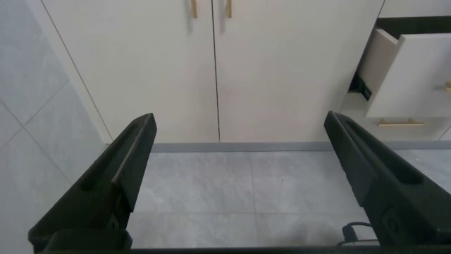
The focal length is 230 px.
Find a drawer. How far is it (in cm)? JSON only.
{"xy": [404, 66], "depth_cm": 56.5}
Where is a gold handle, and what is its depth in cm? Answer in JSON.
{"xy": [412, 123], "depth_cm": 84.4}
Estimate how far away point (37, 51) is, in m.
0.59
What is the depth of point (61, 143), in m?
0.68
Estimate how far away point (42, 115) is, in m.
0.61
